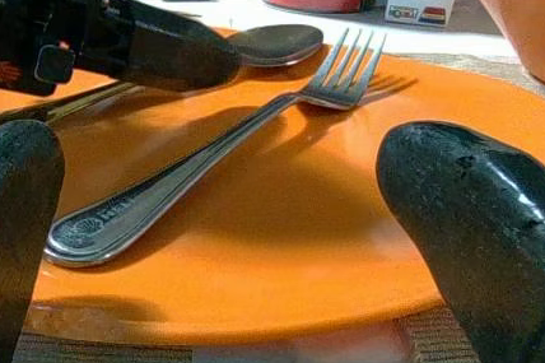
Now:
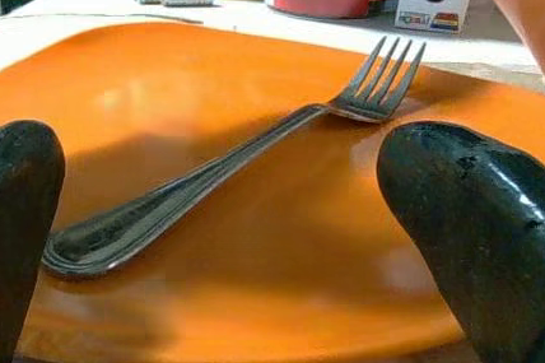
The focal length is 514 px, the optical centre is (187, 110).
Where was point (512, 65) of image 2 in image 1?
[493, 56]
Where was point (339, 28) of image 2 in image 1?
[332, 22]
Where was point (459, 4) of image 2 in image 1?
out of view
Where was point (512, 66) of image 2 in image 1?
[492, 58]
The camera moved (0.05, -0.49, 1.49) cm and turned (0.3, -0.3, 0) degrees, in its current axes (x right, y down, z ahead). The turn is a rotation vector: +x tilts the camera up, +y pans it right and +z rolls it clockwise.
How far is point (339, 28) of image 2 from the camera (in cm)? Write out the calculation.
Match in image 1: (332, 22)
Lens distortion: small
Without the rotation = (332, 22) rotated by (-0.3, 0.3, 0) degrees = (335, 25)
Disparity in x = 335 − 339 = -4 px, too small to triangulate
Depth ≈ 37.4 cm
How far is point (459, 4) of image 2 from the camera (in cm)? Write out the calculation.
Match in image 1: out of view, so can't triangulate
Depth ≈ 35.0 cm
